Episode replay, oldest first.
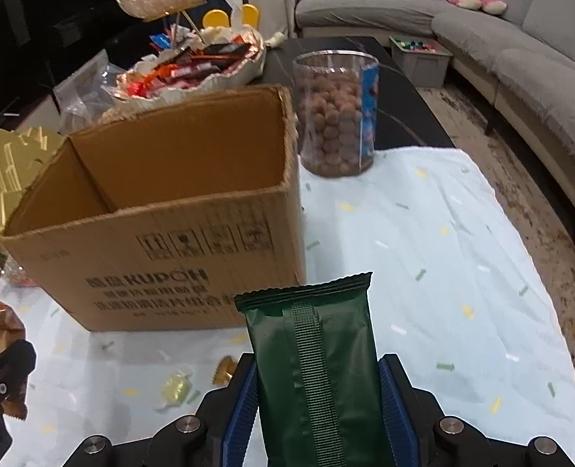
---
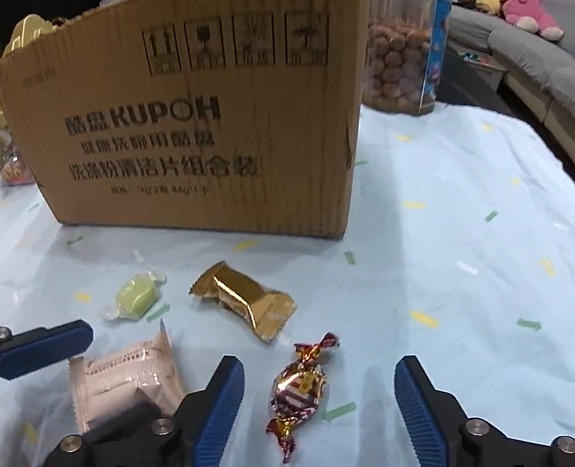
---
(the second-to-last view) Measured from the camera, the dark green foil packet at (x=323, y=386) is 11 centimeters away.
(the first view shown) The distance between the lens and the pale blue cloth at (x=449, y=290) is 28 centimeters.
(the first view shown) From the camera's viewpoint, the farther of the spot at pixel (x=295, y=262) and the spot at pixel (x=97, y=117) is the spot at pixel (x=97, y=117).
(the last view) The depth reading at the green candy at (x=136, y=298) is 17 centimeters.
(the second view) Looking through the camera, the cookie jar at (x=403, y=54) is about 29 centimeters away.
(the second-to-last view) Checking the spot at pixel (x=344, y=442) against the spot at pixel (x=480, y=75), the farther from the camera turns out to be the spot at pixel (x=480, y=75).
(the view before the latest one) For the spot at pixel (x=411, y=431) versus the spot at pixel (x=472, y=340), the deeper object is the spot at pixel (x=472, y=340).
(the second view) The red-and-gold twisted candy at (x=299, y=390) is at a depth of 13 centimeters.
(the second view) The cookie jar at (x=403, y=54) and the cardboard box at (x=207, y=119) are 24 centimeters apart.
